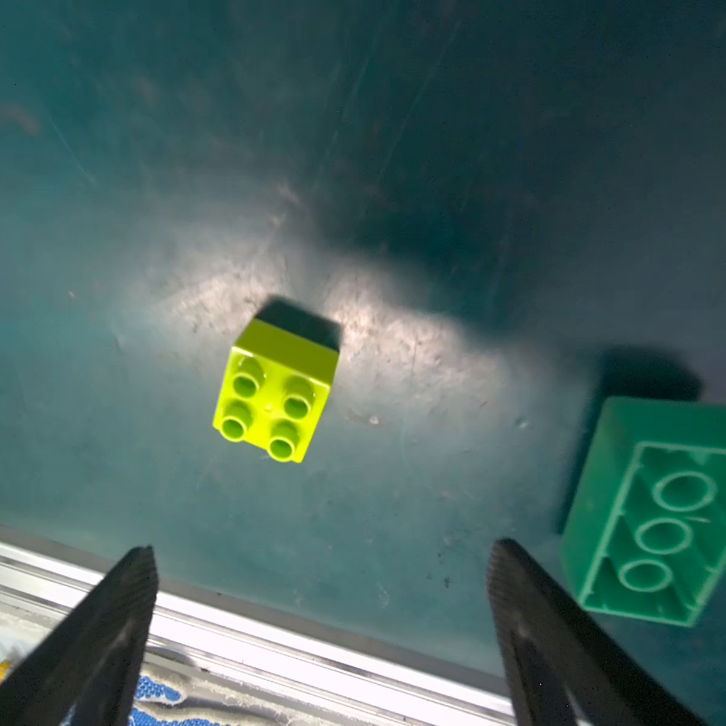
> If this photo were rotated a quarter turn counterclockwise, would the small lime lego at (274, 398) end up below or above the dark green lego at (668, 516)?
below
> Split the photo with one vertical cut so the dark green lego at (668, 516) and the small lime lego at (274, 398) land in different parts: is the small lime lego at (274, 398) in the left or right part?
left
